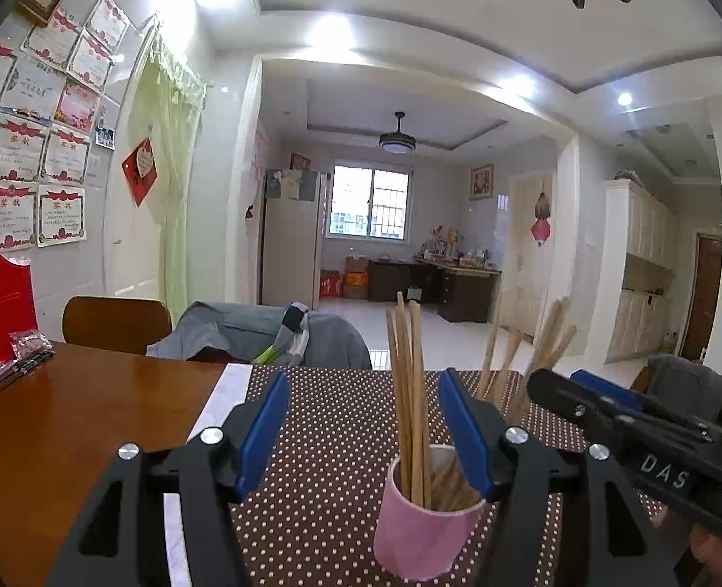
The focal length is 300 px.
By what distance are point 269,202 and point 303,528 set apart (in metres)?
3.412

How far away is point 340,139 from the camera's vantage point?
3.717 metres

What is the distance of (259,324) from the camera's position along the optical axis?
71.5cm

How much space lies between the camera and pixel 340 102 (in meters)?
2.811

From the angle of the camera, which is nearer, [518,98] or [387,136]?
[518,98]

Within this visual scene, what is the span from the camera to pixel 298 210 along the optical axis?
3326 mm

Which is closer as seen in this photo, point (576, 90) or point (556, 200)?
point (576, 90)

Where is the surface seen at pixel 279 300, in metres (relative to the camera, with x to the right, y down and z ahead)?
(-0.994, 0.087, 3.573)

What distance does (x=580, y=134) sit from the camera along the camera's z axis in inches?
85.44

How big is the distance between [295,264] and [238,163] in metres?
1.697

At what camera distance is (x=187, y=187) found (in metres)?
1.854

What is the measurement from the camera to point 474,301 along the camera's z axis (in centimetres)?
365.2

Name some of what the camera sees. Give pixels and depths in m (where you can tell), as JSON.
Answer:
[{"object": "brown dotted tablecloth", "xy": [329, 456], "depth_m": 0.355}, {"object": "wooden table", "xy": [39, 438]}, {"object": "pink cup", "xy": [421, 526], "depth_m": 0.164}, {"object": "chair", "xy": [117, 322], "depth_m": 0.680}]

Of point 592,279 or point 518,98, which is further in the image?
point 592,279

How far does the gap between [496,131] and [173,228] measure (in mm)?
3520

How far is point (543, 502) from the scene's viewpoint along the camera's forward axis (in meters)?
0.048

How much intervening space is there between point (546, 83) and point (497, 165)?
185.9 centimetres

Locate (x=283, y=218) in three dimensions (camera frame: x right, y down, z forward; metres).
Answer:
(-0.885, -0.864, 3.319)
